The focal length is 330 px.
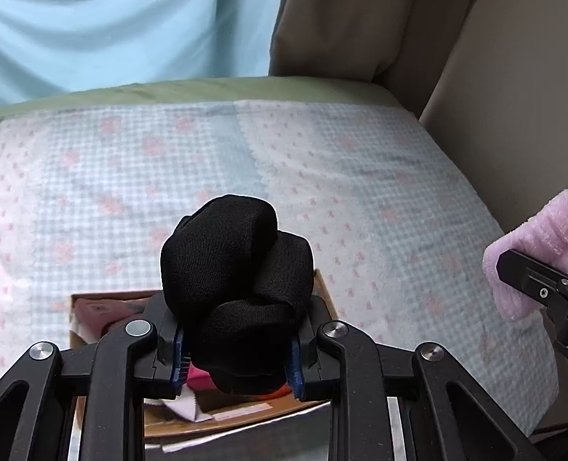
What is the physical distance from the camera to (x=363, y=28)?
2.430 ft

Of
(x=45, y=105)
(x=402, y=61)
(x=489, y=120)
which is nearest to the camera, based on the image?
(x=45, y=105)

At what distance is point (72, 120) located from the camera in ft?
1.863

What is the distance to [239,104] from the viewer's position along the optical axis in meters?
0.706

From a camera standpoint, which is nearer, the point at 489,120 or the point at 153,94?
the point at 153,94

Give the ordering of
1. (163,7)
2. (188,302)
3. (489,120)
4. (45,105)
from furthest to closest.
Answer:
(489,120)
(163,7)
(45,105)
(188,302)

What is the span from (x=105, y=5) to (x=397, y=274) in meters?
0.977

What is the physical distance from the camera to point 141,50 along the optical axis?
800mm

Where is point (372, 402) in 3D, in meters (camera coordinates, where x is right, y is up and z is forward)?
(0.021, -0.039, 0.064)

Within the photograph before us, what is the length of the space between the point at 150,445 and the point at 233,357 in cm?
29.0

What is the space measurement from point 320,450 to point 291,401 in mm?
124

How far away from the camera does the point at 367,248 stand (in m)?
0.584

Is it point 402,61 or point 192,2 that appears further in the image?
point 402,61

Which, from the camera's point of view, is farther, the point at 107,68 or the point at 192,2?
the point at 107,68

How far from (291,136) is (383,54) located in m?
0.436

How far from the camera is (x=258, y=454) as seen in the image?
0.362 metres

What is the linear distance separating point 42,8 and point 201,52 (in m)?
0.531

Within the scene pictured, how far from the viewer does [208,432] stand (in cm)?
29.0

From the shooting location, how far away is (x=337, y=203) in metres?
0.623

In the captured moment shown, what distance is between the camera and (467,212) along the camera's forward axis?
696mm

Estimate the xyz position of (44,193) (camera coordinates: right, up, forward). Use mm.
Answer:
(-436, 55, 474)

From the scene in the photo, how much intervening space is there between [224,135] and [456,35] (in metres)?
0.802

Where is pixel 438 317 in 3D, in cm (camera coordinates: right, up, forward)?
(28.6, -16.5, 53.7)
